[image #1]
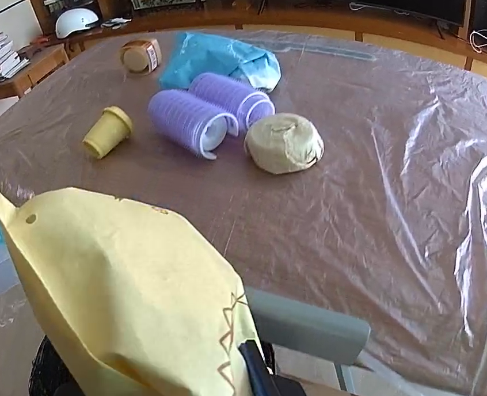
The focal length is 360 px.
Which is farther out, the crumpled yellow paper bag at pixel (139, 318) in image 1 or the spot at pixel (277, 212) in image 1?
The spot at pixel (277, 212) in image 1, I'd say.
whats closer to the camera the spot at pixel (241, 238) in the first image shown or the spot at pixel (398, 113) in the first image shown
That's the spot at pixel (241, 238) in the first image shown.
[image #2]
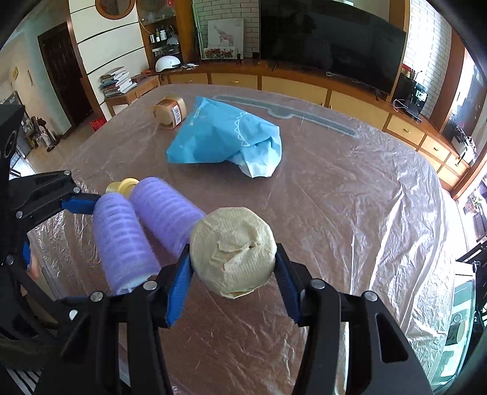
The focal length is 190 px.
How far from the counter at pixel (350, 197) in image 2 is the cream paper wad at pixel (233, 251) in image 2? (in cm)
roughly 15.2 cm
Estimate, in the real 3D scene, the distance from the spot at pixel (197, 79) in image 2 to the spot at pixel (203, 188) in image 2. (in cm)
Estimated: 172.3 cm.
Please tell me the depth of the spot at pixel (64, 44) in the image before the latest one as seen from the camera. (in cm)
Approximately 178.6 cm.
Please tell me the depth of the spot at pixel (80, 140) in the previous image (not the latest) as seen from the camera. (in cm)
Depth: 32.5 cm.
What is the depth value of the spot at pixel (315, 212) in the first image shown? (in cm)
It's about 23.3 cm away.
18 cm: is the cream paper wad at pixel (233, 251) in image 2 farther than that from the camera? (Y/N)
N.
